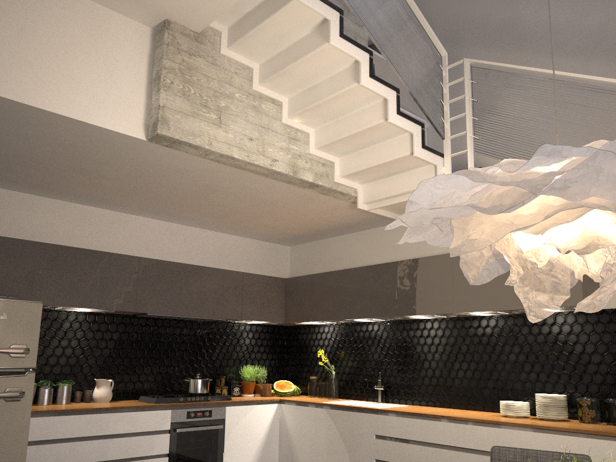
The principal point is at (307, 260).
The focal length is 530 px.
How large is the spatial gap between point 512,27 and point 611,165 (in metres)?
4.18

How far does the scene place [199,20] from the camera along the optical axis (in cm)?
360

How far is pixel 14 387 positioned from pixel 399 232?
3.72 metres

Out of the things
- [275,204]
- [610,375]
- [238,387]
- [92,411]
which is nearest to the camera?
[610,375]

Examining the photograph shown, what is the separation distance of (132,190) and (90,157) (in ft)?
2.50

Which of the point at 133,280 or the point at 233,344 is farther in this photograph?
the point at 233,344

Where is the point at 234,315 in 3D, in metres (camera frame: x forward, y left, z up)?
(5.71, 0.78, -0.59)

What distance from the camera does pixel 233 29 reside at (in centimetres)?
384

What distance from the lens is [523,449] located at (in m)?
2.47

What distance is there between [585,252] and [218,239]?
494cm

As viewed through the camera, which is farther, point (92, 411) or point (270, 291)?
point (270, 291)

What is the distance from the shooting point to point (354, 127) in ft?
13.3

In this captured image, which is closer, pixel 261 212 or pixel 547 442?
pixel 547 442

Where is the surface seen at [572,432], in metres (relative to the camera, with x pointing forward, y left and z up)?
(3.50, -1.74, -1.14)

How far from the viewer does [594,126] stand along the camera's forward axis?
131 inches

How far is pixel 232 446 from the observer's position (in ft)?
17.0

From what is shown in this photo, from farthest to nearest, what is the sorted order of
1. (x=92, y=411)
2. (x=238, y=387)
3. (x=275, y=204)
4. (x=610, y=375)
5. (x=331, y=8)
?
1. (x=238, y=387)
2. (x=275, y=204)
3. (x=92, y=411)
4. (x=610, y=375)
5. (x=331, y=8)

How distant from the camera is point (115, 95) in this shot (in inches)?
136

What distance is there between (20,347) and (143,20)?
8.21 ft

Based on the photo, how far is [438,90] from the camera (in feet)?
13.5

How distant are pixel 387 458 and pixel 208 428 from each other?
1.68 meters

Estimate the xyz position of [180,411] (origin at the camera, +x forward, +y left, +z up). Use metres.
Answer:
(4.87, 1.16, -1.38)

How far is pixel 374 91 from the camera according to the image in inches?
144
